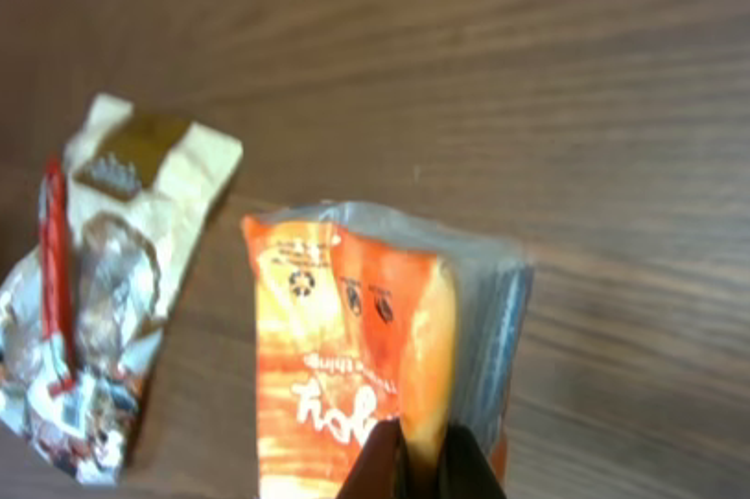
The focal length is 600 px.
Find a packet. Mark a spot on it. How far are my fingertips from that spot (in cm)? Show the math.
Where the fingertips would meet: at (430, 456), depth ≈ 9.5 cm
Packet: at (148, 168), depth ≈ 36.6 cm
Forward = object depth − fingertip depth = 36.6 − 9.5 = 27.1 cm
Right of the fingertips ≈ -17.4 cm
Down from the fingertips ≈ -7.7 cm
Straight-line distance = √(forward² + right² + down²) = √(27.1² + (-17.4)² + (-7.7)²) = 33.1 cm
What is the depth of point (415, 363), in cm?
8.3
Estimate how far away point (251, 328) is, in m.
0.336
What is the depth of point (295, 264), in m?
0.115
